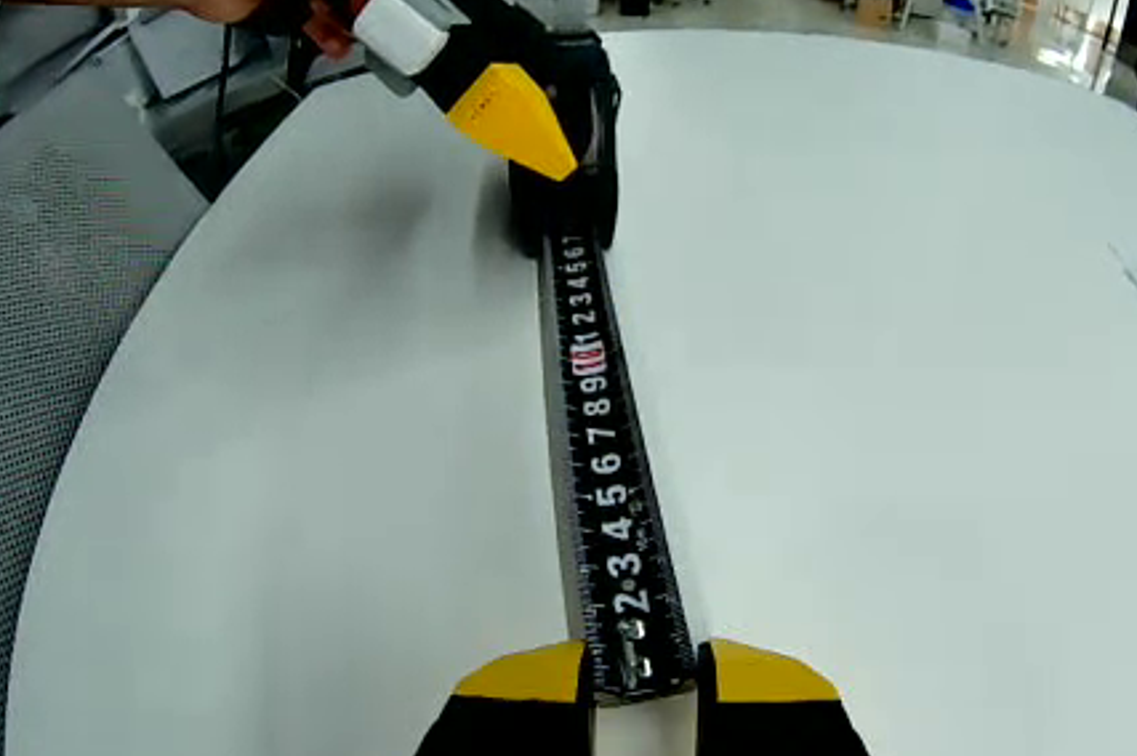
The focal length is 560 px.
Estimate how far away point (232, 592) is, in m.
0.124
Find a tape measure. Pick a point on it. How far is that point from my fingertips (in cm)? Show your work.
Where the fingertips would meet: at (665, 622), depth ~ 12.5 cm
Tape measure: at (616, 552), depth ~ 12.5 cm
Forward = object depth - fingertip depth = 12.5 - 12.5 = 0.0 cm
Right of the fingertips ~ -1.1 cm
Down from the fingertips ~ -1.9 cm
Straight-line distance = sqrt(forward**2 + right**2 + down**2) = sqrt(0.0**2 + (-1.1)**2 + (-1.9)**2) = 2.2 cm
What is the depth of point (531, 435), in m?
0.168
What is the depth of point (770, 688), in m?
0.082
